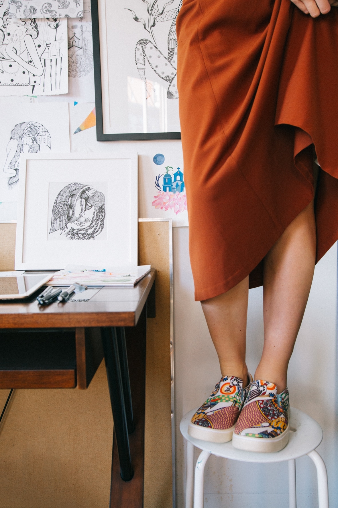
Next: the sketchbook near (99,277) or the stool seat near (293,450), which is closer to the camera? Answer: The stool seat
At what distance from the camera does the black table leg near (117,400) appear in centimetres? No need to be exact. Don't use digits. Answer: Ninety-nine centimetres
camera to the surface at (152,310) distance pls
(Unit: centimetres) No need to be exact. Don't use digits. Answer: One hundred forty-nine centimetres
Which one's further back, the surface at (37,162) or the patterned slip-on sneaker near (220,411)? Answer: The surface at (37,162)
